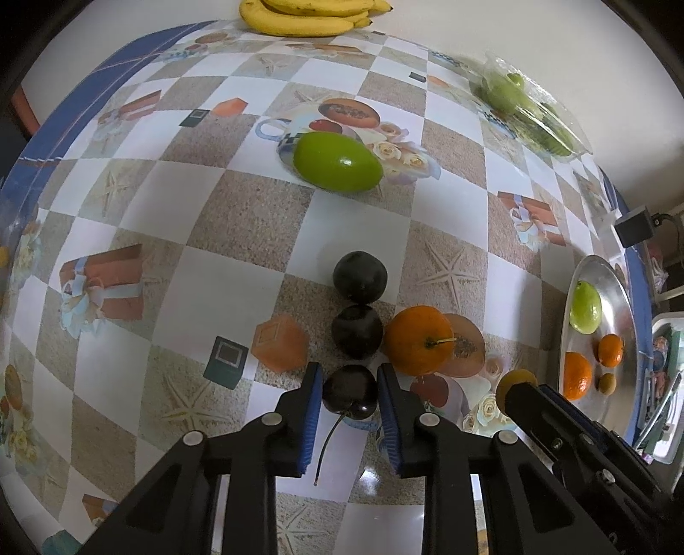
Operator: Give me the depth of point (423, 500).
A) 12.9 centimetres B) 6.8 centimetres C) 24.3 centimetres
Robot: A) 12.9 centimetres
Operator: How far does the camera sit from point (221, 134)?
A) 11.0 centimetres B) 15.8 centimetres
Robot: B) 15.8 centimetres
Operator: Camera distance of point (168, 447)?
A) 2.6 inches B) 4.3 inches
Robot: B) 4.3 inches
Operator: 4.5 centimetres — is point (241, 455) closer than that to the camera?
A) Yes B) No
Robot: B) No
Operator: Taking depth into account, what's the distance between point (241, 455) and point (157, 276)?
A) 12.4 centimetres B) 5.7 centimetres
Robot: A) 12.4 centimetres
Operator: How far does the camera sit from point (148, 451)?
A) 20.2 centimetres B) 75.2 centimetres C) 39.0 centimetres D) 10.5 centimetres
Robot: D) 10.5 centimetres
